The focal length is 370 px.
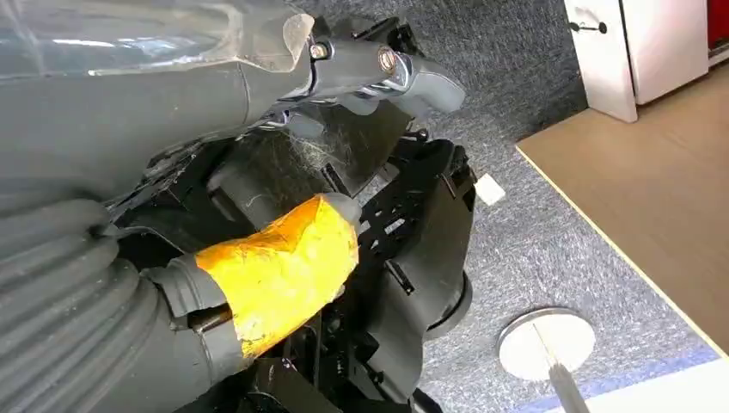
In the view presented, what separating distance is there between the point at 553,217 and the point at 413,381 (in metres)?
0.88

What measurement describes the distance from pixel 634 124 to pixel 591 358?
3.379ft

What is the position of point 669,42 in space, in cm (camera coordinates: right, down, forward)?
(54.6, -30.4, 66.6)

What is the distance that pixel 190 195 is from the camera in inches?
7.51

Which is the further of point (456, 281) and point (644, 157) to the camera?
point (644, 157)

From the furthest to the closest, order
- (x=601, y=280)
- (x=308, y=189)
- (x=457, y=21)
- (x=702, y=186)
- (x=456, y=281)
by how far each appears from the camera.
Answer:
(x=601, y=280), (x=457, y=21), (x=702, y=186), (x=456, y=281), (x=308, y=189)

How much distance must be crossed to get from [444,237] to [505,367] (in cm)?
114.1

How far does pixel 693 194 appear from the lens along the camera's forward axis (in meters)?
0.54

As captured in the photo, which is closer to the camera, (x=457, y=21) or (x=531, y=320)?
(x=457, y=21)

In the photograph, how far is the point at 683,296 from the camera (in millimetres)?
430

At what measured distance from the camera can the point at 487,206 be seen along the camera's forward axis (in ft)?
3.34

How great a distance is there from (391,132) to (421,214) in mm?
94

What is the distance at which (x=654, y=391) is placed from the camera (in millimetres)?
1491

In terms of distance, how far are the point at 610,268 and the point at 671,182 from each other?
2.315 feet

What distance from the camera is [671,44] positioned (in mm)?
667

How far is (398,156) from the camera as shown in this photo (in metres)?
0.54

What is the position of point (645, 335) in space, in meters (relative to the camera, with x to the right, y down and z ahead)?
(1.013, 0.468, 1.345)

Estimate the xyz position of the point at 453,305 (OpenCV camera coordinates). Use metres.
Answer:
(0.091, 0.107, 0.408)

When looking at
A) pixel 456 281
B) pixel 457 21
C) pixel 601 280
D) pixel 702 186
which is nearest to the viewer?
pixel 456 281

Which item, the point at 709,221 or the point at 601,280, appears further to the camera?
the point at 601,280

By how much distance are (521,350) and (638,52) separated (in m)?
1.00

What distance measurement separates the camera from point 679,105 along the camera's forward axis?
0.70 metres

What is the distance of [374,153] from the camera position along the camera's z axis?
1.057 ft
